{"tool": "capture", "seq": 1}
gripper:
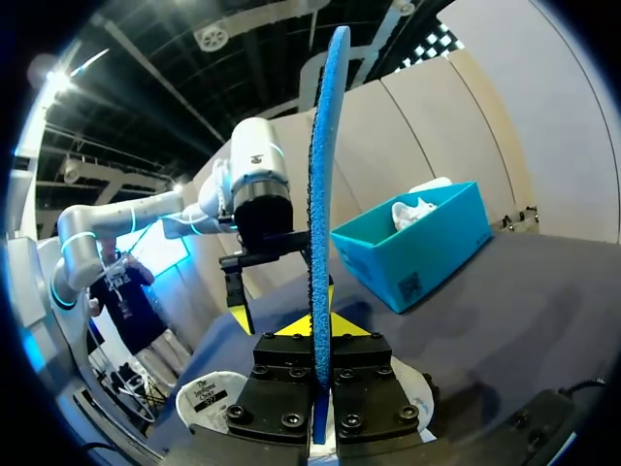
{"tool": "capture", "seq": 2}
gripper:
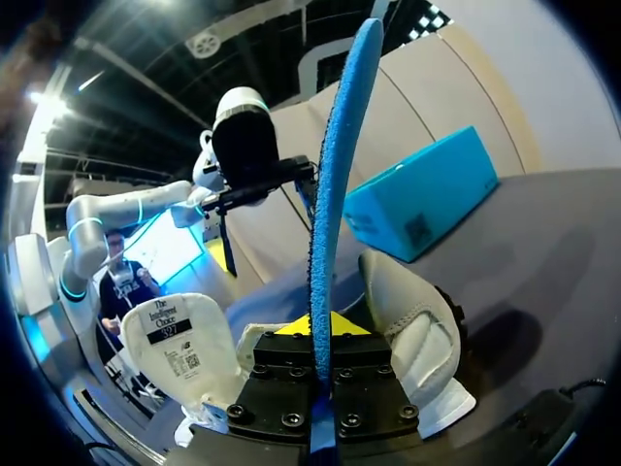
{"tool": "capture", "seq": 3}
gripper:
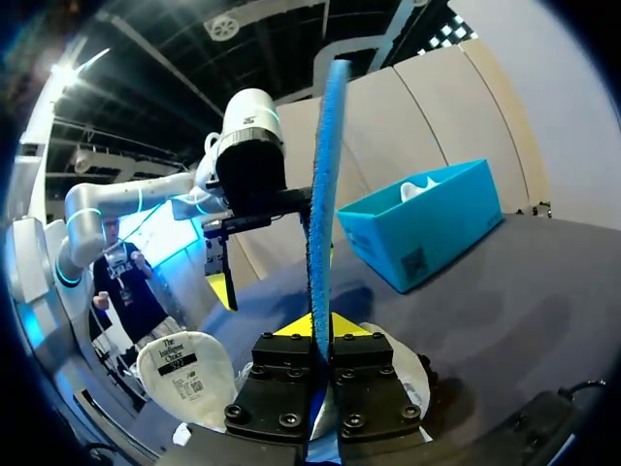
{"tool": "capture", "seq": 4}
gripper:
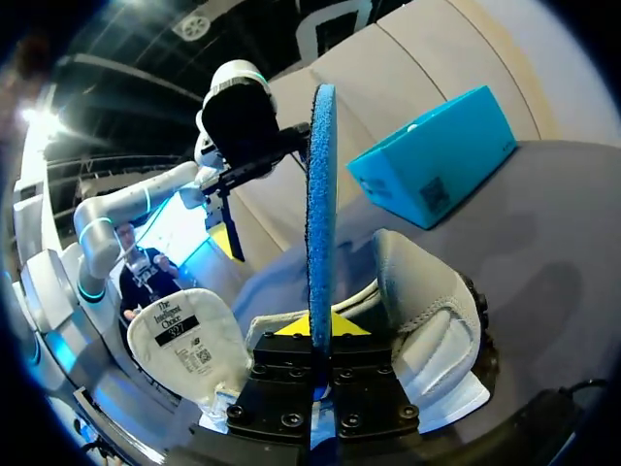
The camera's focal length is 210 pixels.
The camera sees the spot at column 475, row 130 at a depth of 23.5 centimeters.
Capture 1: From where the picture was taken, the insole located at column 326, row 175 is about 7.1 centimeters away.
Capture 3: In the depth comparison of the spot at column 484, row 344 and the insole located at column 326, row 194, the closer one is the insole located at column 326, row 194.
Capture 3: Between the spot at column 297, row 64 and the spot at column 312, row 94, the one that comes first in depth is the spot at column 297, row 64.
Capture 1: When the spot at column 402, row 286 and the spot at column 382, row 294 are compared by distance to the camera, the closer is the spot at column 402, row 286.
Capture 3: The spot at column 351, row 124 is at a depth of 165.3 centimeters.
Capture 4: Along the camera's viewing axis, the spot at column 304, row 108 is 145.8 centimeters out.
